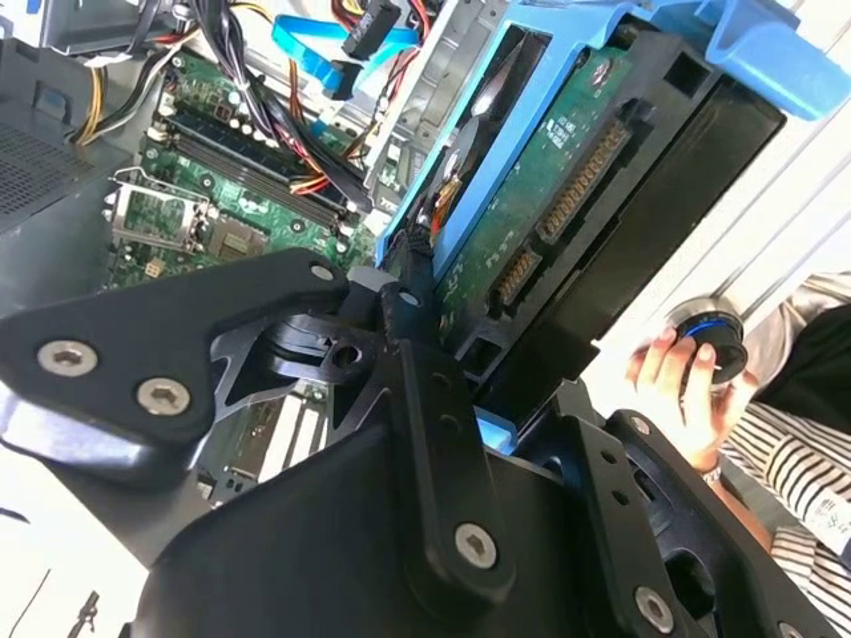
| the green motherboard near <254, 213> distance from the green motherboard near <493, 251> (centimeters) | 34.4 |
